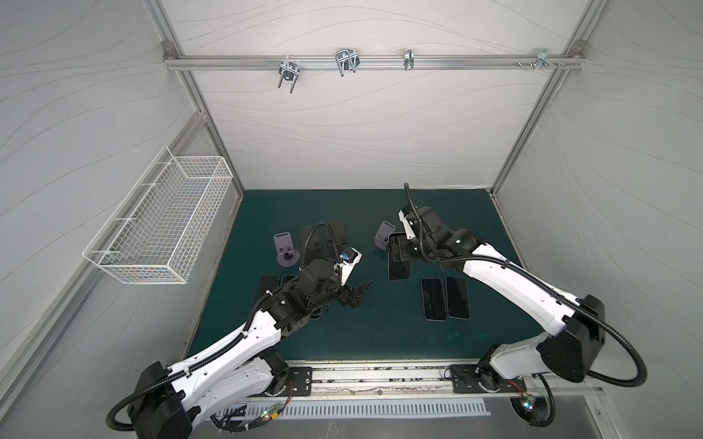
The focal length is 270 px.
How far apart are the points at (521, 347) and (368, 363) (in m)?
0.420
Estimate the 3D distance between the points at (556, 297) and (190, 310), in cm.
100.1
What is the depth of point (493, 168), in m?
1.182
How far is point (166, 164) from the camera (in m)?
0.751
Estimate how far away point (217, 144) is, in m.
1.042
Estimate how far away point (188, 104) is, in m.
0.897
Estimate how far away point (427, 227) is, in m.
0.586
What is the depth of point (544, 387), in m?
0.733
